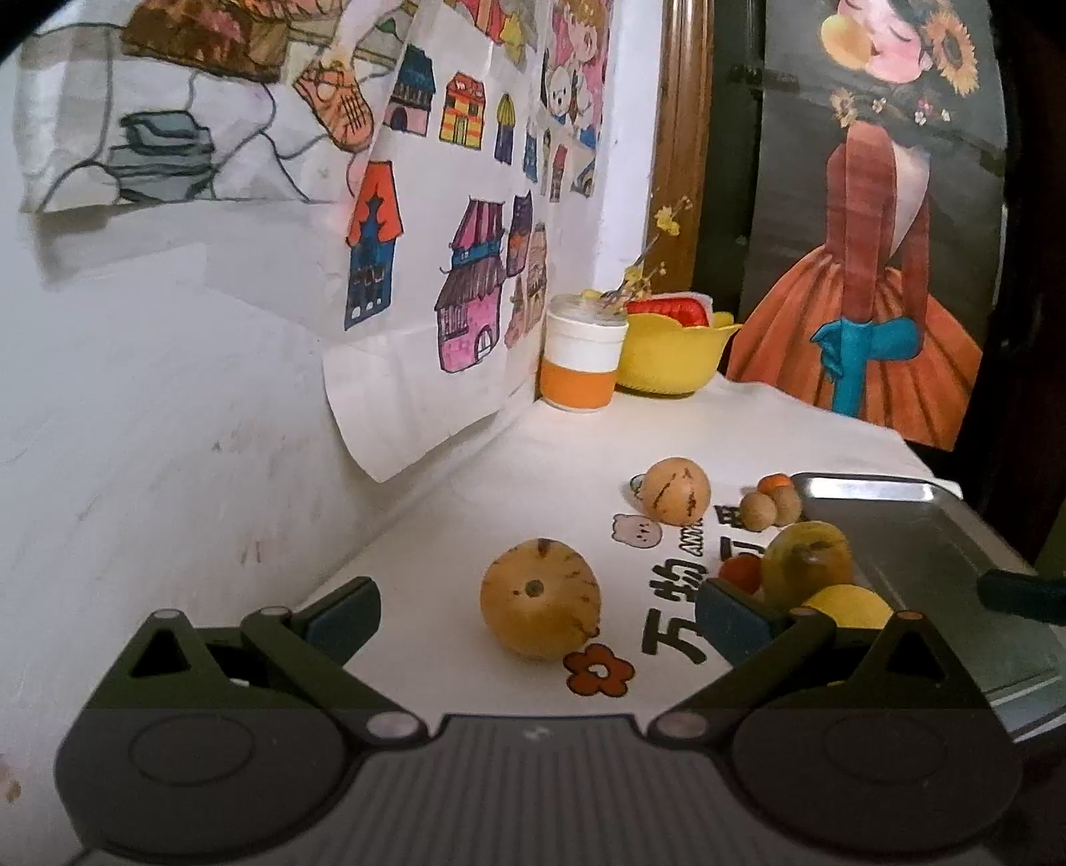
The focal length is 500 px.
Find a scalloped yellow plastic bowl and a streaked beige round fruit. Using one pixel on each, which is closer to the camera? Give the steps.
Scalloped yellow plastic bowl: pixel (667, 356), depth ≈ 51.1 cm
Streaked beige round fruit: pixel (538, 593), depth ≈ 18.3 cm
Comparison: 18.3 < 51.1
Answer: streaked beige round fruit
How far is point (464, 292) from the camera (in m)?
0.287
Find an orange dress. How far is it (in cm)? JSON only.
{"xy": [919, 395], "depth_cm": 79.2}
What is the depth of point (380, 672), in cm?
17.6
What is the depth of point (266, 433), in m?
0.171
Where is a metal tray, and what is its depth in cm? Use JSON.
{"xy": [923, 548], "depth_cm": 29.4}
